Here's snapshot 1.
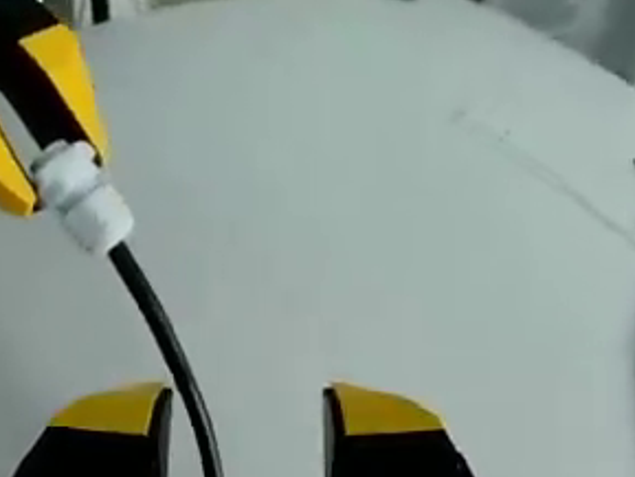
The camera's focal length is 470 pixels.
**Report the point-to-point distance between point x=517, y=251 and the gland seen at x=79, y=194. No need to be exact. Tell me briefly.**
It's about 37 cm.

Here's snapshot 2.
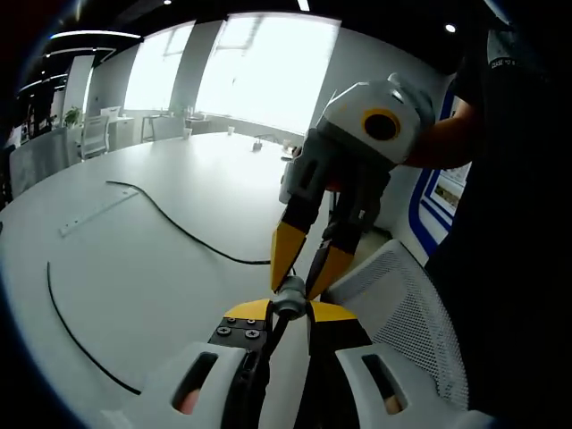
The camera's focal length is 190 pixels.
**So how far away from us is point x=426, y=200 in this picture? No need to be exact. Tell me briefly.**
The camera is 160 cm from point x=426, y=200.

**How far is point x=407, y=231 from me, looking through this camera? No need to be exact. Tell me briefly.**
189 cm, roughly.

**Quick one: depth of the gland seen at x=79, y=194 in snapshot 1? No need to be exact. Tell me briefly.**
About 10 cm from the camera.

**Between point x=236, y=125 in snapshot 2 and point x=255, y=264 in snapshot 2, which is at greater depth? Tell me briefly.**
point x=236, y=125 in snapshot 2

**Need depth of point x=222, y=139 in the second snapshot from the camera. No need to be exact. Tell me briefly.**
The camera is 144 cm from point x=222, y=139 in the second snapshot.

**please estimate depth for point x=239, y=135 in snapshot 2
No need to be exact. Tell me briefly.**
Approximately 183 cm.

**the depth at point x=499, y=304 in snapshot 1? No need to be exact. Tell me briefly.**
Approximately 34 cm.

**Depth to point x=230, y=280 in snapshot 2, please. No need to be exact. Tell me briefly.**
31 cm or so.

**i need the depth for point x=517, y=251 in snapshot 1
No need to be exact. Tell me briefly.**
The depth is 39 cm.

